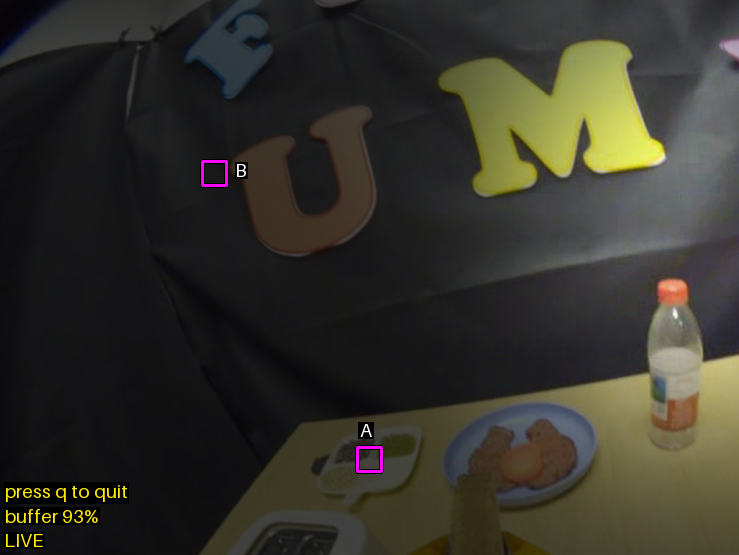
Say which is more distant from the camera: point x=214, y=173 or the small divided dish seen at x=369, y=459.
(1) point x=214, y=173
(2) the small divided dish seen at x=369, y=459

1

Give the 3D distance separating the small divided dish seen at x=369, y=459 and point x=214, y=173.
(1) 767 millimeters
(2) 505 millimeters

1

